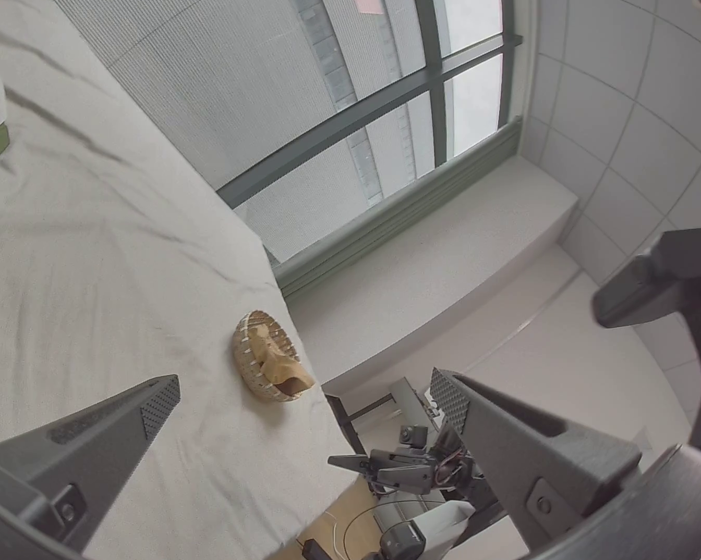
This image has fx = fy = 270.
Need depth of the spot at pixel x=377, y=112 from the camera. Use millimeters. 1442 millimeters
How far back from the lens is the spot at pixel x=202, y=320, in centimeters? 59.1 centimeters
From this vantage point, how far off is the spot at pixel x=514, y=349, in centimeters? 246.9 centimeters
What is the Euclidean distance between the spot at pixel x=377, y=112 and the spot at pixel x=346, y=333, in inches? 62.2 inches
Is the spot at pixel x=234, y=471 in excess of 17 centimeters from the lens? yes
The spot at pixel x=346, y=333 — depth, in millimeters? 2131 millimeters
